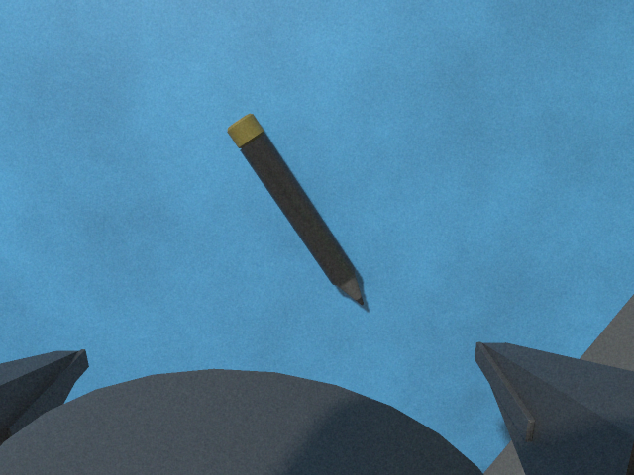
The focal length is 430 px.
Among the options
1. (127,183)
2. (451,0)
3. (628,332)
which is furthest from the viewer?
(628,332)

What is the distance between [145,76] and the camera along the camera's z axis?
0.558 feet

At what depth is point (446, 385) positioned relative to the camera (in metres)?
0.213

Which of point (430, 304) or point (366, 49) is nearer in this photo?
point (366, 49)

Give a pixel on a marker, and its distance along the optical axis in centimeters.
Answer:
[294, 204], 17.3 centimeters

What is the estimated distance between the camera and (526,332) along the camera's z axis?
0.667 ft

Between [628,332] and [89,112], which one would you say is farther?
[628,332]

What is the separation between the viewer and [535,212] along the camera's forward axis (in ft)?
0.606

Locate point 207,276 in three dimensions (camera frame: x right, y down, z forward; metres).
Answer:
(-0.050, 0.018, 0.197)

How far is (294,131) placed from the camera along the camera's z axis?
17.6 cm

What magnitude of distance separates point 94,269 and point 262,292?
7.7 cm

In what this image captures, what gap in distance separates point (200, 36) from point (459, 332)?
0.170 meters

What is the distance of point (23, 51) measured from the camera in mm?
168

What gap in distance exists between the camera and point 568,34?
0.534 ft

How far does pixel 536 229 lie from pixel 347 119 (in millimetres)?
95

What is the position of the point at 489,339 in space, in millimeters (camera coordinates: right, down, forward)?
(82, 49, 205)

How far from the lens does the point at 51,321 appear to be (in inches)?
8.11
